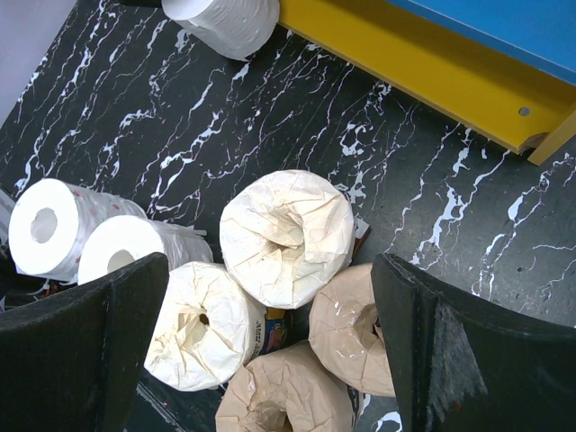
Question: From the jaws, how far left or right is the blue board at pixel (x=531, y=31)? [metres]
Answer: Just about 0.176m to the right.

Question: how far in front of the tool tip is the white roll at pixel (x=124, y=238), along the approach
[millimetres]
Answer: The white roll at pixel (x=124, y=238): 138mm.

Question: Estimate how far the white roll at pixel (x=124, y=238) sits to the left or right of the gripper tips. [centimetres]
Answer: From here, 16.0cm to the left.

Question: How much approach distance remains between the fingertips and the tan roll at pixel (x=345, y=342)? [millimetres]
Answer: Something like 16mm.

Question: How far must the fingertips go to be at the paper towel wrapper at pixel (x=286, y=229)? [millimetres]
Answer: The fingertips are 158mm from the paper towel wrapper at pixel (x=286, y=229).

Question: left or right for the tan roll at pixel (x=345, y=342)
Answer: For the tan roll at pixel (x=345, y=342), it's right.

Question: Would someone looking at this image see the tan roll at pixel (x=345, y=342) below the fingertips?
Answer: Yes.

